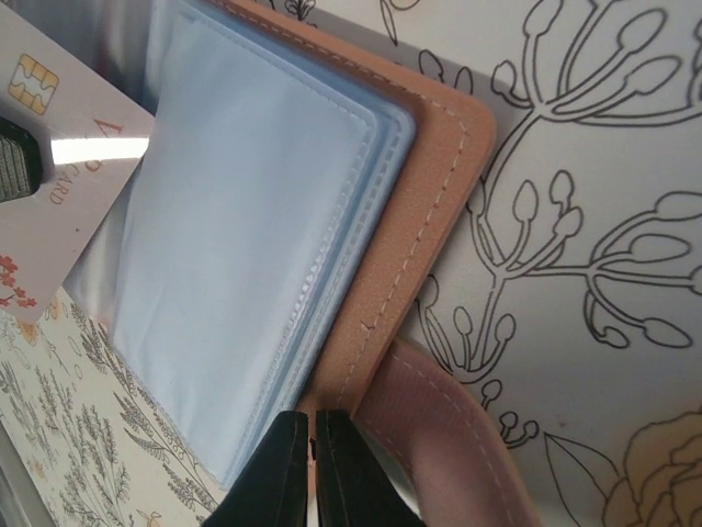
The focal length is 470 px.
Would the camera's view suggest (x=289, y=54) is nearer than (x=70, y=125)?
Yes

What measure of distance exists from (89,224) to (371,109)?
0.292ft

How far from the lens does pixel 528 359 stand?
0.073m

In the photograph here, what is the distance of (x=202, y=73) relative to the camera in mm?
90

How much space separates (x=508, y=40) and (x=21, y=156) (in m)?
0.105

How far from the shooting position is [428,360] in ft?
0.267

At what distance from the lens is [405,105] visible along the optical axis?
0.230 ft

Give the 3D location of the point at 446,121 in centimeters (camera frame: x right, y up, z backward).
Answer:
(1.3, 2.0, -6.8)

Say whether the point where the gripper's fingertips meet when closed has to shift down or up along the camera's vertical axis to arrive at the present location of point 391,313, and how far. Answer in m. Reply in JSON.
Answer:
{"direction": "up", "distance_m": 0.027}

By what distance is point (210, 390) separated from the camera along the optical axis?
0.357 ft

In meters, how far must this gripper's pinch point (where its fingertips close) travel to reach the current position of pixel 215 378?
0.028

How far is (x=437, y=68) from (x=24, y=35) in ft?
0.289

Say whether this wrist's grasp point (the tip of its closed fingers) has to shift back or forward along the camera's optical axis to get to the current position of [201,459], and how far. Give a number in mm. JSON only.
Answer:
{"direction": "forward", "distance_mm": 23}

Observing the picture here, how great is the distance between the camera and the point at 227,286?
97 millimetres

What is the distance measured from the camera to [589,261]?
65 millimetres

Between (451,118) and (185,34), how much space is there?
58 mm

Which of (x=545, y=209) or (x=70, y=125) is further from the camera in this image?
(x=70, y=125)

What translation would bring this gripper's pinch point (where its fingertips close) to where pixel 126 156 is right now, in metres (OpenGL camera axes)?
(-0.048, 0.061, -0.015)

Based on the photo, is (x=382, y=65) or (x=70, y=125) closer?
(x=382, y=65)

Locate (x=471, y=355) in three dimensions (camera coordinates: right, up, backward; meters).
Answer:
(0.019, -0.015, -0.078)

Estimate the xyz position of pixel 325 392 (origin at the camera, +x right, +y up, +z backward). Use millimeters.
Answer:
(-5, -25, -90)

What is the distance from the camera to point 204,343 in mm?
107

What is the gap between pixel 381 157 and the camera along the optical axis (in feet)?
0.233
